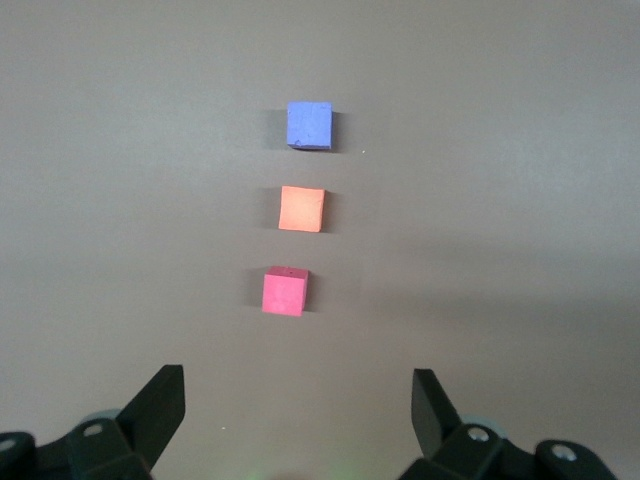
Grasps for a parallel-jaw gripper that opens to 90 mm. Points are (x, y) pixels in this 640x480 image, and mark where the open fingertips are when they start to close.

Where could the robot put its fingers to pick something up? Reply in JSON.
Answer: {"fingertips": [[277, 205], [329, 210]]}

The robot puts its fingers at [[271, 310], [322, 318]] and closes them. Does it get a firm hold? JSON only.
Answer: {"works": false, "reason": "finger_hits_object"}

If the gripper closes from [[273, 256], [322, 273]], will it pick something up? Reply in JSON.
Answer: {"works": false, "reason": "slips"}

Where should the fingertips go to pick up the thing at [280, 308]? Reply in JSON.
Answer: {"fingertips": [[261, 286], [311, 292]]}

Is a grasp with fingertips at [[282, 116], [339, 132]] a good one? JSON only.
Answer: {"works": true}

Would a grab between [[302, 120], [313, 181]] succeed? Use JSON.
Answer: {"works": false, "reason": "finger_hits_object"}

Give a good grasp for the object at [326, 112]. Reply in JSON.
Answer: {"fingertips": [[283, 127], [338, 127]]}

